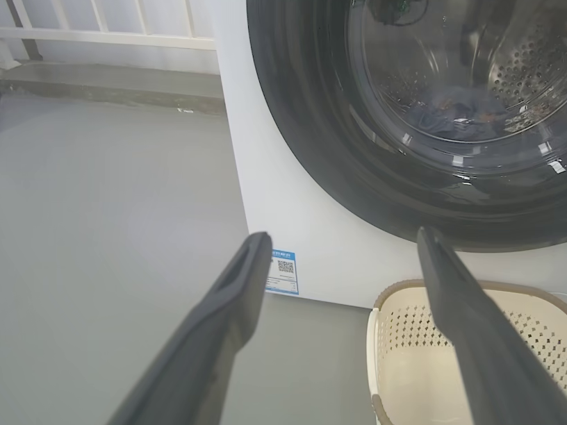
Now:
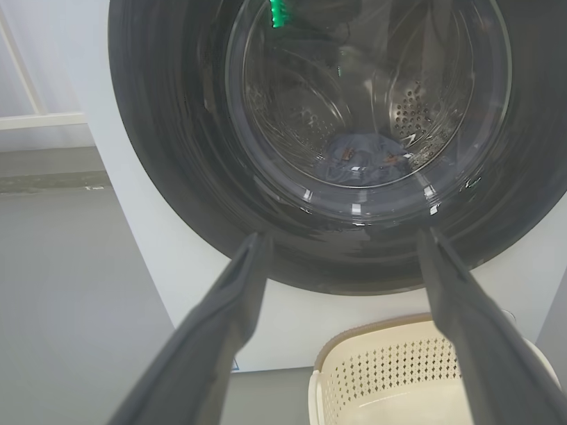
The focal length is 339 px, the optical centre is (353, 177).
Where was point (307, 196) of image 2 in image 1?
[406, 140]
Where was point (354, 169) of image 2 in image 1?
[456, 120]
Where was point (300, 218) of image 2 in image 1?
[389, 160]
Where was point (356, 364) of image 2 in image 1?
[410, 315]
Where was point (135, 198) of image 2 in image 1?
[238, 113]
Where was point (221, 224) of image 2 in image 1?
[313, 151]
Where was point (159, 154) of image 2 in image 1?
[271, 70]
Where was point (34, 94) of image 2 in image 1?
[143, 13]
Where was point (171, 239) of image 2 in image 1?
[263, 159]
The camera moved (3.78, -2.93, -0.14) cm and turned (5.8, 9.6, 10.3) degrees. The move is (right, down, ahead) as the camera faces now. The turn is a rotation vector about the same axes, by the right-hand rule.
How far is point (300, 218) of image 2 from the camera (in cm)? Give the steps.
In image 1: (389, 160)
Lens distortion: small
With the camera's turn undone = (389, 160) rotated by (-5.8, -9.6, -10.3) degrees = (332, 193)
Parallax in x = 332 - 300 = 32 px
Pixels from centre = 332 - 353 = -21 px
Depth = (focal length * move right - pixels from centre * move ahead) / parallax = (339 * 3.78 - (-21) * (-0.14)) / 32 = (1281.42 - 2.94) / 32 = 1278.48 / 32 = 40.0 cm
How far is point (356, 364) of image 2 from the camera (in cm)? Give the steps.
In image 1: (410, 315)
Lens distortion: small
With the camera's turn undone = (410, 315) rotated by (-5.8, -9.6, -10.3) degrees = (382, 346)
Parallax in x = 382 - 356 = 26 px
Pixels from centre = 382 - 353 = 29 px
Depth = (focal length * move right - pixels from centre * move ahead) / parallax = (339 * 3.78 - 29 * (-0.14)) / 26 = (1281.42 - (-4.06)) / 26 = 1285.48 / 26 = 49.4 cm
